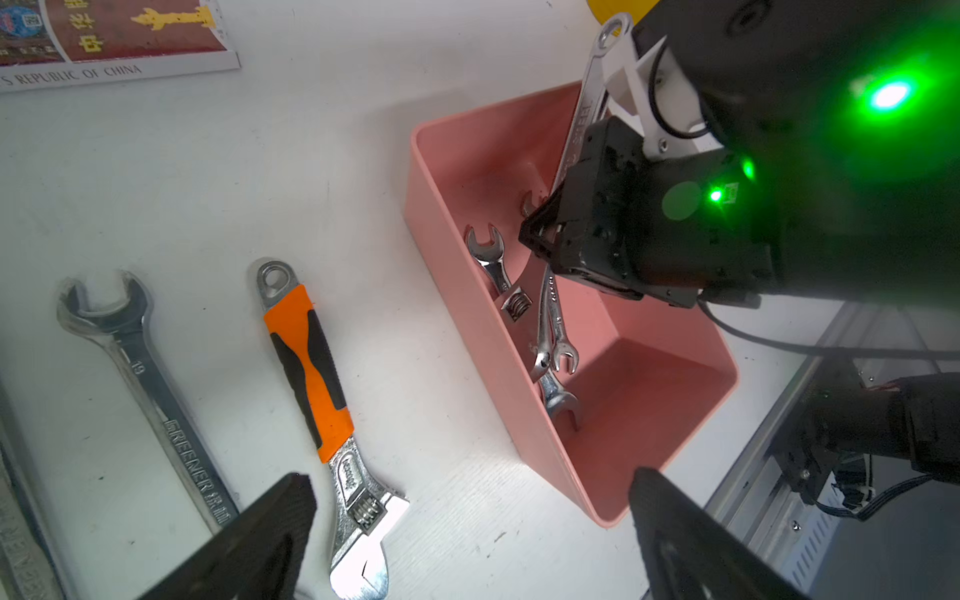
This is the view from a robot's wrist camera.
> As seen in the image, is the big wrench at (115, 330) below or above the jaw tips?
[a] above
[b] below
[a] above
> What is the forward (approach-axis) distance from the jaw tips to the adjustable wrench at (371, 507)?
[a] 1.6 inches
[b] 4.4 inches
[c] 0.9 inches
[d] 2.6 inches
[d] 2.6 inches
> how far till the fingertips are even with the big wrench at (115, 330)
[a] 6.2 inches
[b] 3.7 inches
[b] 3.7 inches
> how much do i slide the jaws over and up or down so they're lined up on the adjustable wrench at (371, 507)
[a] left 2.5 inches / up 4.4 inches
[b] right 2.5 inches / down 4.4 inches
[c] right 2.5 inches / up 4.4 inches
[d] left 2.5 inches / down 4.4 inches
[d] left 2.5 inches / down 4.4 inches
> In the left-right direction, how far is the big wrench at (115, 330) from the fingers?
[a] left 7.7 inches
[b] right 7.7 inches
[a] left 7.7 inches
